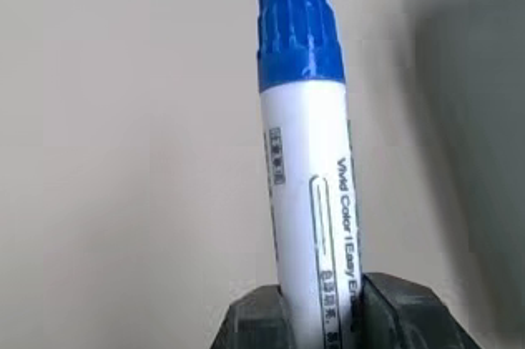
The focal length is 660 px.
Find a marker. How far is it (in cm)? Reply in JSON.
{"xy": [301, 67], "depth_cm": 9.9}
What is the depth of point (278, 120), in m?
0.100
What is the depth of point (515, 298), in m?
0.188
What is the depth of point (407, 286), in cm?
9.4
